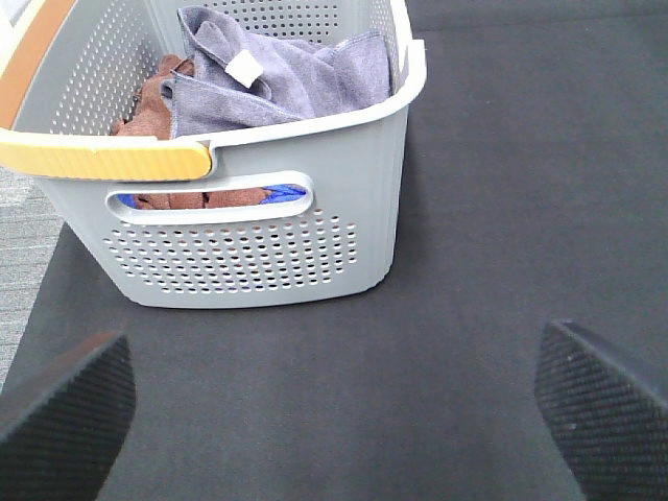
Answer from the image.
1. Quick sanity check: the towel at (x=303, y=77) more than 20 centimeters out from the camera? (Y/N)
Y
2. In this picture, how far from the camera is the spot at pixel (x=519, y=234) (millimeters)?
446 millimeters
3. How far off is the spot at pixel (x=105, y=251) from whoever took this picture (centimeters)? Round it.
35 centimeters
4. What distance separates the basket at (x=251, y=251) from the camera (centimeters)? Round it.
34 centimeters
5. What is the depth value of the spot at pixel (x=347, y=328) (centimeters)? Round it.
40 centimeters
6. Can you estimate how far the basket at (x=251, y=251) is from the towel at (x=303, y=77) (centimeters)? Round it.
21 centimeters
